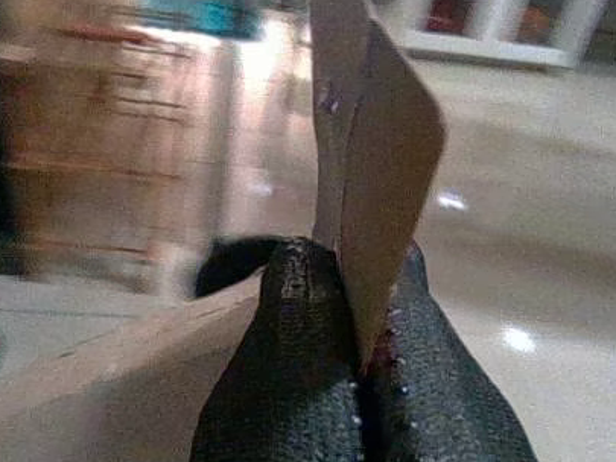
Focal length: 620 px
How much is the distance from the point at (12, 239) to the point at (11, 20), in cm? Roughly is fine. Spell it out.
thirty-six centimetres

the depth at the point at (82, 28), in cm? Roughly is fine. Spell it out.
ninety-three centimetres

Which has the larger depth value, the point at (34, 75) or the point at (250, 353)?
the point at (34, 75)

